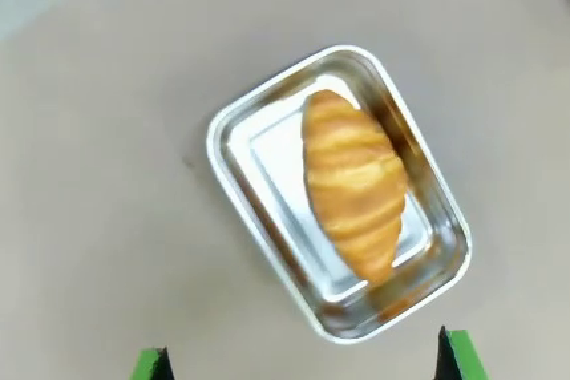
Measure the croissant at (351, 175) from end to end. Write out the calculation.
True size ≈ 13.2 cm
Endpoints: (312, 96), (393, 258)
Apparent size = √((393 - 312)² + (258 - 96)²) = 181 px
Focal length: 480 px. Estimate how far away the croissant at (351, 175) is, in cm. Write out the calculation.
Distance from the camera = focal length × true size / apparent size = 480 × 13.2 / 181 = 35.0 cm
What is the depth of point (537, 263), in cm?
39.7
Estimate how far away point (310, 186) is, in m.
0.336
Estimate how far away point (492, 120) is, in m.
0.374
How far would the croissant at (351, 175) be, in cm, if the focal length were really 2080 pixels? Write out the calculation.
Distance from the camera = focal length × true size / apparent size = 2080 × 13.2 / 181 = 151.7 cm
